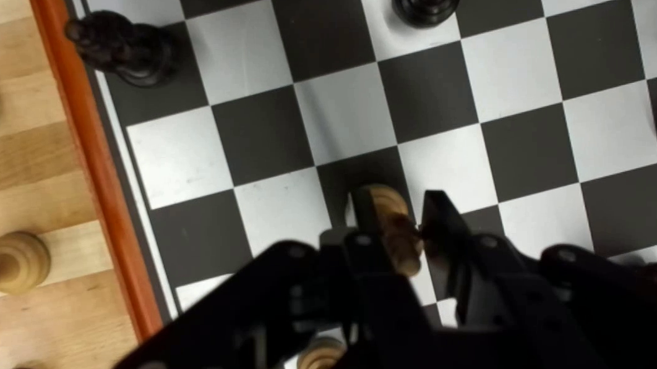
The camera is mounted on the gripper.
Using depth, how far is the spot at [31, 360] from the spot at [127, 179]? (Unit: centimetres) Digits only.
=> 12.0
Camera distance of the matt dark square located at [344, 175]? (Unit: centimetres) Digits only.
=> 21.5
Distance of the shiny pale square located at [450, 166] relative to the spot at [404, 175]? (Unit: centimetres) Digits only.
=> 2.2
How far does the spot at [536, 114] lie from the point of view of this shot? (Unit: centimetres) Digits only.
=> 21.4
